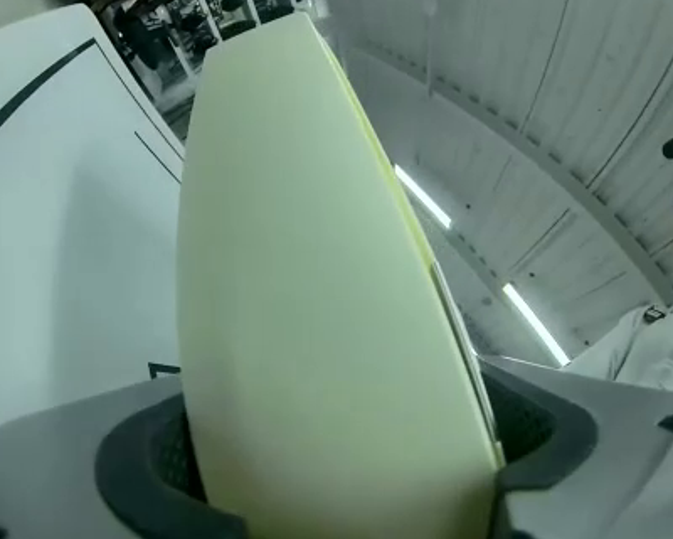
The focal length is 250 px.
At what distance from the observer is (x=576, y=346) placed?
228.1 centimetres

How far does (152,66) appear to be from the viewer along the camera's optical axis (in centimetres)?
145.8

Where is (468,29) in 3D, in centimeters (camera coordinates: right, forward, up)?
(110.3, 142.9, 201.4)

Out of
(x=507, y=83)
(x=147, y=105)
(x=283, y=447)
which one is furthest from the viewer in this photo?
(x=507, y=83)

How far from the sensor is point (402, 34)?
2109 millimetres

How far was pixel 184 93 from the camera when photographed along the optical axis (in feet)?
7.60

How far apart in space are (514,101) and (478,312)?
380.0 centimetres

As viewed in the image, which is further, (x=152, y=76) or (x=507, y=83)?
(x=152, y=76)

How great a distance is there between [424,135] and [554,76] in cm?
197.7

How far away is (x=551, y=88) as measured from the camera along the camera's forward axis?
3.896 ft

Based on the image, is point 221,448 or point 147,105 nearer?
point 221,448

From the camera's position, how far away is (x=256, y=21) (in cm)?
174.8

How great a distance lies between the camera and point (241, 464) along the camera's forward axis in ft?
0.26

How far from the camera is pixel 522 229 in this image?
233.3 cm

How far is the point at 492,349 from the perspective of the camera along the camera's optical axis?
460.6cm

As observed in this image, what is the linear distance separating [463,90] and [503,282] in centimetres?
254.5

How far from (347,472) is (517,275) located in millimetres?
3546

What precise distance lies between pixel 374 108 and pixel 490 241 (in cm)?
284.7

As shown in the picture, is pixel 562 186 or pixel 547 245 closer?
pixel 562 186

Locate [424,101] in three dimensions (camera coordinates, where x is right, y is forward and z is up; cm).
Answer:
(106.3, 257.9, 202.6)

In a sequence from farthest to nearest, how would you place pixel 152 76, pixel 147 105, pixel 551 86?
pixel 152 76 > pixel 551 86 > pixel 147 105

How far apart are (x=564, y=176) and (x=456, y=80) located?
1.39 metres

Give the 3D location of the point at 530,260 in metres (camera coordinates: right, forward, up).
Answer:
(2.191, 2.430, 0.057)
